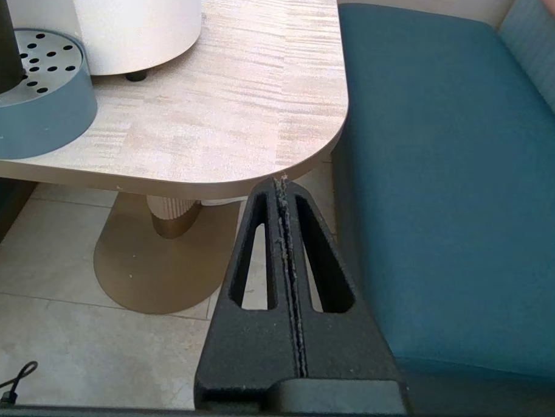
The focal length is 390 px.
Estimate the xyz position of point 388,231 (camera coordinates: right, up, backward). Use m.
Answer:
(0.167, -0.035, -0.612)

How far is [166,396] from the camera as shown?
0.793 meters

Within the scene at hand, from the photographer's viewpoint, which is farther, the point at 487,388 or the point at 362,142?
the point at 362,142

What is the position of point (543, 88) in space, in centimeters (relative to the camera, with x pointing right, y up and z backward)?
(68.0, 30.8, -106.0)

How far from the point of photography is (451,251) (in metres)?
0.603

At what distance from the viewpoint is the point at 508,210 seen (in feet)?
2.208

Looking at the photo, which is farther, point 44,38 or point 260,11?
point 260,11

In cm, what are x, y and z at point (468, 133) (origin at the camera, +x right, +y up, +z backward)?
(37.8, 15.0, -81.0)

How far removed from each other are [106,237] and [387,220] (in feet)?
2.450

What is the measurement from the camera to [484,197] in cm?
68.9

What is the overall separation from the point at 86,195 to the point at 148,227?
24.1 cm

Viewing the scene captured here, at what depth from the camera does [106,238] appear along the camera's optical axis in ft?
3.329

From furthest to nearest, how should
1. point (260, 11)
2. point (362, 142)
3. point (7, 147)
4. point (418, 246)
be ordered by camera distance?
1. point (362, 142)
2. point (418, 246)
3. point (260, 11)
4. point (7, 147)

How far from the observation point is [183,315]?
0.905 meters

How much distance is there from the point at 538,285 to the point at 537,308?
0.041m

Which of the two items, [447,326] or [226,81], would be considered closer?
[226,81]

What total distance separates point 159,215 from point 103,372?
394 mm

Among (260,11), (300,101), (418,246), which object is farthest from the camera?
(418,246)

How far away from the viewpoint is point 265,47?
16.78 inches

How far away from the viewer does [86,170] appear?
0.937 ft

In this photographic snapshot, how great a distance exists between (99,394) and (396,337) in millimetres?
627

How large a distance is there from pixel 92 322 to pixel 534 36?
1.388 meters

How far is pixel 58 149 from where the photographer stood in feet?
0.974
